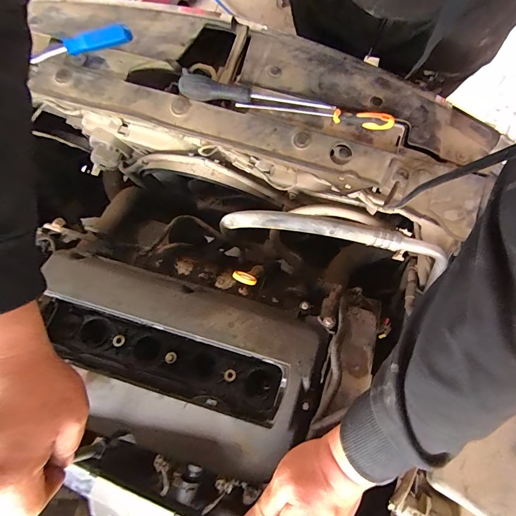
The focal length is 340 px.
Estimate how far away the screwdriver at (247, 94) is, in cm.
49.8
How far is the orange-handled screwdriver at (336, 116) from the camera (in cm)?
49.4
